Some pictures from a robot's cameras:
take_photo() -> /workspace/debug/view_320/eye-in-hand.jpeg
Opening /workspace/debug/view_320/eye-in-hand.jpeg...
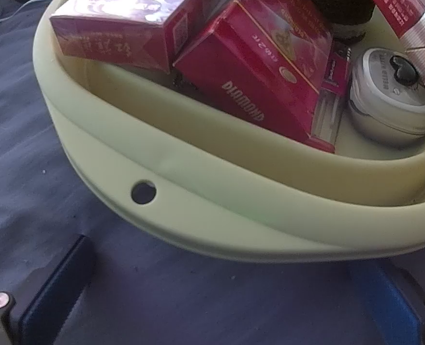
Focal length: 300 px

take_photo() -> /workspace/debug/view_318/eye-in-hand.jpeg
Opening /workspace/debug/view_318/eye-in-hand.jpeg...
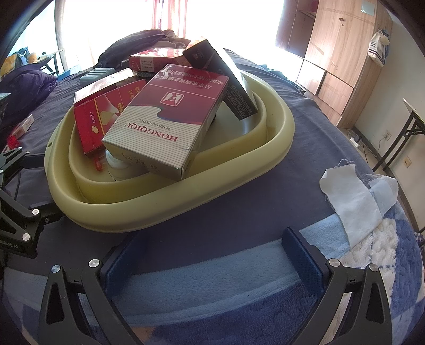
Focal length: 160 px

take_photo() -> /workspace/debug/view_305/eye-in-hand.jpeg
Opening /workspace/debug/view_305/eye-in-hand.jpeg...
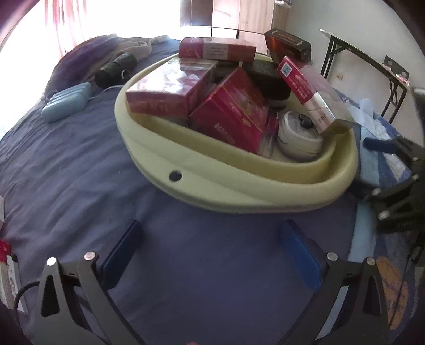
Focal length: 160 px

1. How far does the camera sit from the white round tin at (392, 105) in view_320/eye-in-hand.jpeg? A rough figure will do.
about 9 centimeters
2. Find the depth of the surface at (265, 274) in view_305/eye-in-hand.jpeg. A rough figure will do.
about 9 centimeters
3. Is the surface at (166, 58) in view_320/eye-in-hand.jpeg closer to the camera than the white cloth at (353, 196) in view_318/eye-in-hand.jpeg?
yes
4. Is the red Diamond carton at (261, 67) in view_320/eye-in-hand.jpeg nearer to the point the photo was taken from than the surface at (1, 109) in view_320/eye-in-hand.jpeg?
yes
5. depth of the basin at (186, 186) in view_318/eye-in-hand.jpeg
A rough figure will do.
about 8 centimeters
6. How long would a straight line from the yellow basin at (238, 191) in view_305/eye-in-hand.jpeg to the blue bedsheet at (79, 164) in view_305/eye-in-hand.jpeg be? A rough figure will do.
about 15 centimeters
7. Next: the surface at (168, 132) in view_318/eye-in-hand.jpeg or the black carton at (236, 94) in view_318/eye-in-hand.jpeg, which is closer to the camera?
the surface at (168, 132) in view_318/eye-in-hand.jpeg
